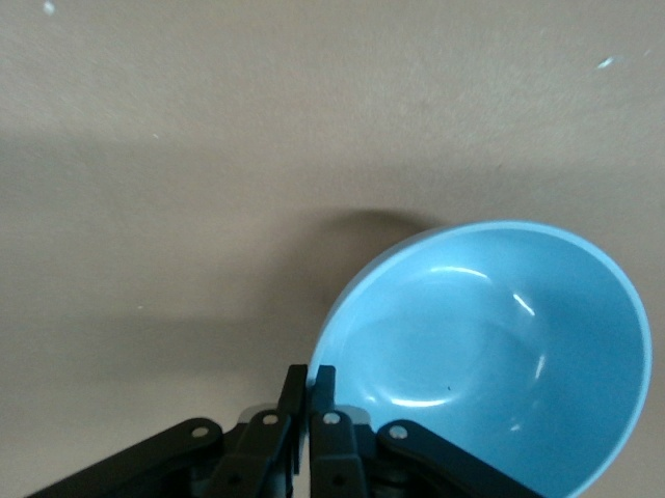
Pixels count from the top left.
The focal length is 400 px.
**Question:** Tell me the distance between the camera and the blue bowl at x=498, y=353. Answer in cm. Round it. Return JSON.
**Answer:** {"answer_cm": 19}

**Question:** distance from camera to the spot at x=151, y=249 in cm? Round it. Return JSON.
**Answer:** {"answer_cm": 18}

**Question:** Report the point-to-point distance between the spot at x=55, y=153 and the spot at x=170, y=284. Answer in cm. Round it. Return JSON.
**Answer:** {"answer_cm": 7}

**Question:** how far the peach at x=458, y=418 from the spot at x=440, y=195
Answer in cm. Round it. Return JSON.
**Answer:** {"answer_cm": null}

